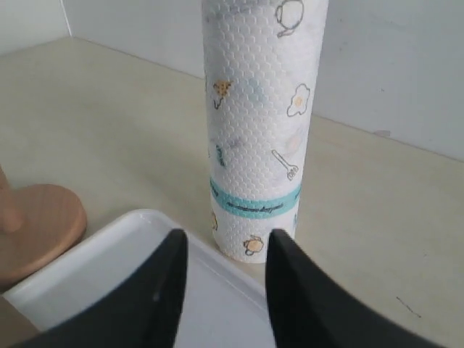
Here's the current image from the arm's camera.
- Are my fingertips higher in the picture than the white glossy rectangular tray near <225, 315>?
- Yes.
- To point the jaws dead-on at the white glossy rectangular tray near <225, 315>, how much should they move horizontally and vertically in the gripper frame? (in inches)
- The in-plane displacement from the gripper axis to the white glossy rectangular tray near <225, 315> amounts to 0.1 inches to the left and 5.6 inches down.
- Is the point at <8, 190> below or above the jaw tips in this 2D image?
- The point at <8, 190> appears above the jaw tips in the 2D image.
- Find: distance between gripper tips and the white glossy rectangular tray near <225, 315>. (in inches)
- The distance separating the white glossy rectangular tray near <225, 315> from the fingertips is 7.4 inches.
